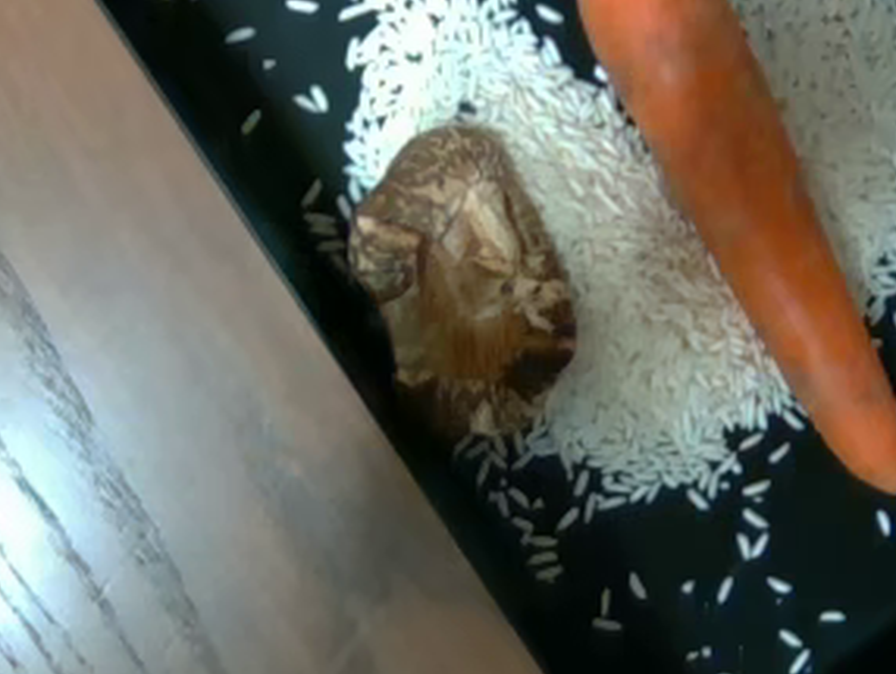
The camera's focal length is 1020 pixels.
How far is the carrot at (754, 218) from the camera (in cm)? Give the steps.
Real size ≈ 2.4 cm
Edge pixels: (705, 246), (807, 190)
Size in the image = √((807 − 705)² + (246 − 190)²) = 116 px
Distance = focal length × real size / size in the image = 1020 × 2.4 / 116 = 21.1 cm
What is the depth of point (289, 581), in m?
0.23
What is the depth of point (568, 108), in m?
0.23
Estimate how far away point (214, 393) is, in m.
0.23
